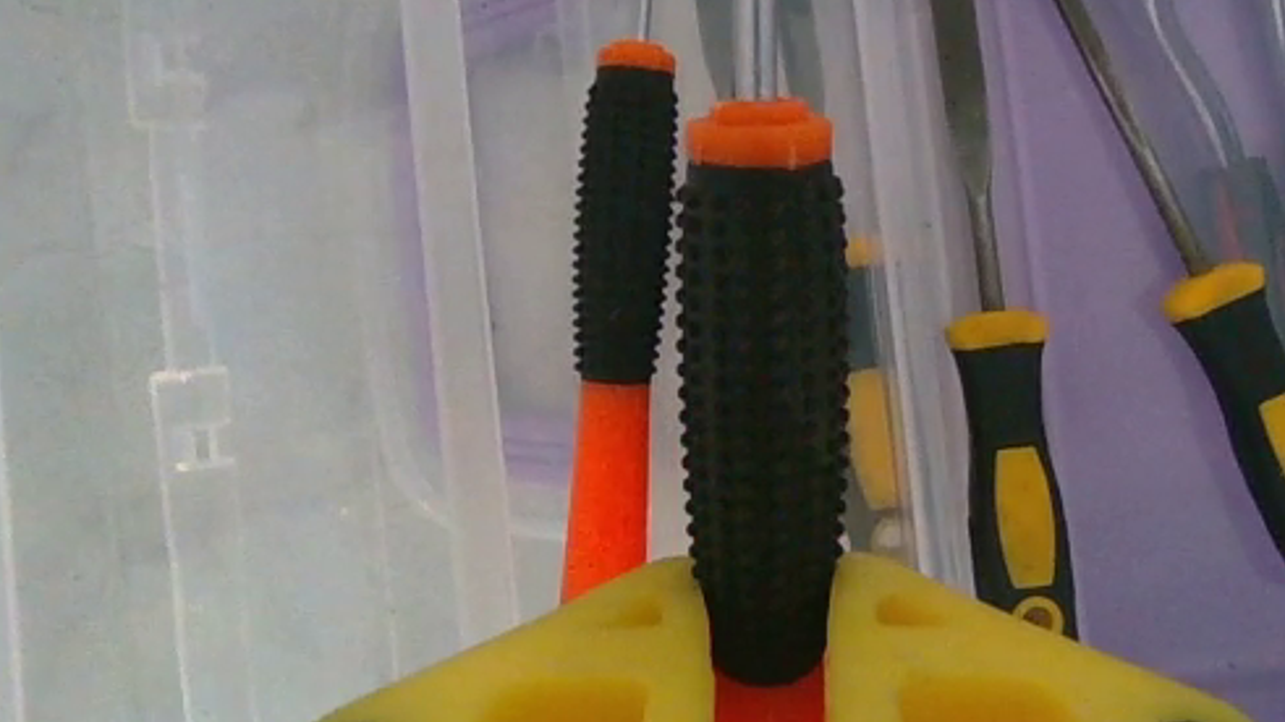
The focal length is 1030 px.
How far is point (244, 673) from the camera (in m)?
0.257
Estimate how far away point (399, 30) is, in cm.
26.3
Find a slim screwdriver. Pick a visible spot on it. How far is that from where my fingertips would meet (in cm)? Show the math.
Where the fingertips would meet: at (771, 619), depth ≈ 9.3 cm
Slim screwdriver: at (629, 147), depth ≈ 13.6 cm
Forward = object depth − fingertip depth = 13.6 − 9.3 = 4.3 cm
Right of the fingertips ≈ -1.8 cm
Down from the fingertips ≈ -4.6 cm
Total distance = √(forward² + right² + down²) = √(4.3² + (-1.8)² + (-4.6)²) = 6.5 cm
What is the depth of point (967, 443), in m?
0.173
